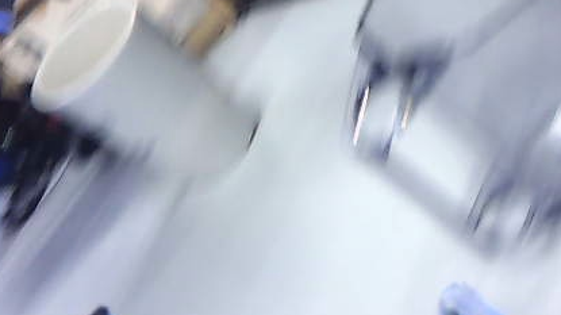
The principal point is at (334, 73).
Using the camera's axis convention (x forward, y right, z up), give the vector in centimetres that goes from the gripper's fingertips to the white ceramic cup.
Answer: (26.2, -12.0, 3.6)
